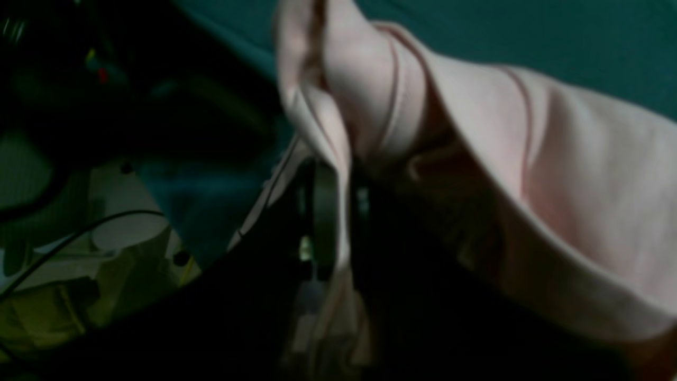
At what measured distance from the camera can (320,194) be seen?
0.09 metres

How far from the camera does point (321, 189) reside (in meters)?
0.09

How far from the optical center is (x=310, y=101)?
96 millimetres

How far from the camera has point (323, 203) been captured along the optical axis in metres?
0.09
